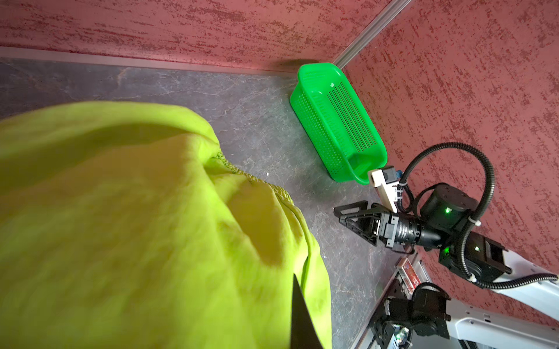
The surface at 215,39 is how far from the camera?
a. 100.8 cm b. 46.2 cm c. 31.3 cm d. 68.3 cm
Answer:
b. 46.2 cm
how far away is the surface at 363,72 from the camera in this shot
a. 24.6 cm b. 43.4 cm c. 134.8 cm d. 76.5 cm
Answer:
d. 76.5 cm
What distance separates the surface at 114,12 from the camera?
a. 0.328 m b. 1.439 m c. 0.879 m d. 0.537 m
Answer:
a. 0.328 m
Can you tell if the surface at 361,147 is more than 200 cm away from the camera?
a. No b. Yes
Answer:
a. No
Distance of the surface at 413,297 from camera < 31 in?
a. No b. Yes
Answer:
b. Yes
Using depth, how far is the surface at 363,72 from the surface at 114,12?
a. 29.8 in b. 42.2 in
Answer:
a. 29.8 in
